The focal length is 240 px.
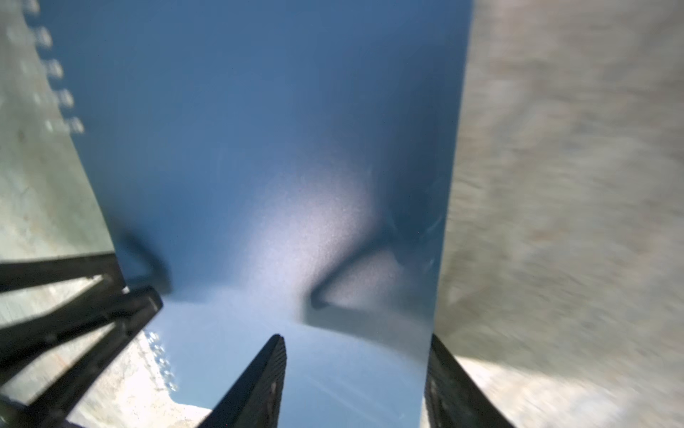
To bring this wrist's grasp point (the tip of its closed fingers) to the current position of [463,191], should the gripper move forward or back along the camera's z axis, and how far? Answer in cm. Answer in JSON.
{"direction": "back", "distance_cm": 1.9}

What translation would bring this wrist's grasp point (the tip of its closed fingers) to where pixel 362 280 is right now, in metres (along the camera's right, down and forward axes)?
(0.007, -0.024, 0.004)

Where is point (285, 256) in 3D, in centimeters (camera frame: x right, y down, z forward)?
(-2.6, 1.8, 10.4)

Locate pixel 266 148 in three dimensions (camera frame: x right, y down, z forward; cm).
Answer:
(-2.8, -2.1, 8.5)

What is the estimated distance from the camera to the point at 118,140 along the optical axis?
0.326 feet

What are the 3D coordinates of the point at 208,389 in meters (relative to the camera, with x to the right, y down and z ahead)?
(-0.087, 0.105, 0.152)

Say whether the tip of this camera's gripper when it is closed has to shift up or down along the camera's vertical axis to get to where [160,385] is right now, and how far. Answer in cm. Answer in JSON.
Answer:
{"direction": "down", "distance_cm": 6.4}

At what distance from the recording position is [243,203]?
0.317ft

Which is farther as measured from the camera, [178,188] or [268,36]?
[178,188]

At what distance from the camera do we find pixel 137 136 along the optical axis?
96mm

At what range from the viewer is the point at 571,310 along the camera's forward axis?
79mm

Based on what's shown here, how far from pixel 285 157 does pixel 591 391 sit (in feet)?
0.440

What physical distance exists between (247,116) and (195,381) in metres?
0.162

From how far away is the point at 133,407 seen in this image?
198 mm

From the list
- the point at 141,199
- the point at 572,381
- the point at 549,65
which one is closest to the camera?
the point at 549,65

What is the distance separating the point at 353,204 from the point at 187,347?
5.33 inches

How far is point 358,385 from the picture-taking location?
118mm

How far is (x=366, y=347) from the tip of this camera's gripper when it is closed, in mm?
18

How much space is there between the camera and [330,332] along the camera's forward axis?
0.369ft

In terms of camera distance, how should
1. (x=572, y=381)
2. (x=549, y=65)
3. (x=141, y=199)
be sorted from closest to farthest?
(x=549, y=65) → (x=572, y=381) → (x=141, y=199)

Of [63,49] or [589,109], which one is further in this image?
[63,49]

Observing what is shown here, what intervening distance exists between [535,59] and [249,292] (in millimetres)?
131

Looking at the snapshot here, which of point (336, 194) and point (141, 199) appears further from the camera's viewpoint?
point (141, 199)

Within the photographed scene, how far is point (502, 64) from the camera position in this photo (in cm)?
6.3

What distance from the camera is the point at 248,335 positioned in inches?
4.83

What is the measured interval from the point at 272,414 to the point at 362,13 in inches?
4.79

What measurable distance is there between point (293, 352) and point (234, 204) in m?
0.077
